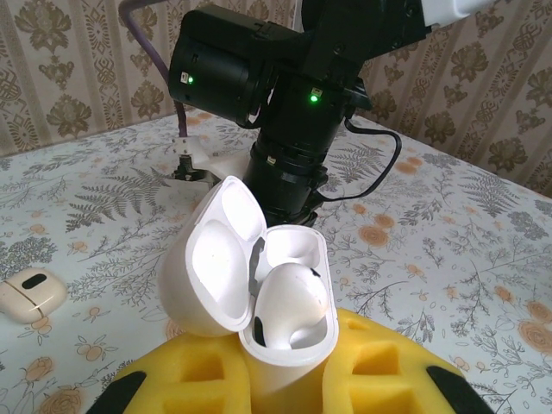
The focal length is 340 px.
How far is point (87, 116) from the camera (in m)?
0.572
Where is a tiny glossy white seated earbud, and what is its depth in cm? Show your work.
Location: (291, 297)
Endpoints: (263, 285), (306, 328)
Apparent size = √((306 − 263)² + (328 − 285)²) = 61 px
Physical size ≈ 1.2 cm
Depth = focal length × physical size / apparent size = 340 × 1.2 / 61 = 6.7 cm
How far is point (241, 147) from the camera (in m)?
0.589
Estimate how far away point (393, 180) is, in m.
0.564
